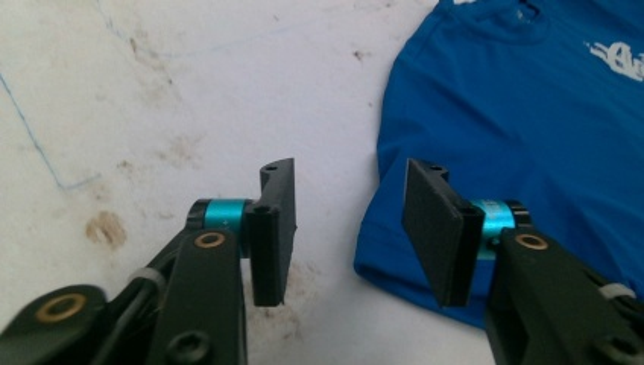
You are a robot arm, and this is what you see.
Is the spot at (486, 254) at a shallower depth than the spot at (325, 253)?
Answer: Yes.
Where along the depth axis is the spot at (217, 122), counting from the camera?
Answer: 15.8cm from the camera.
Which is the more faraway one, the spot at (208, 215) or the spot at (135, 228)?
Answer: The spot at (135, 228), I'd say.
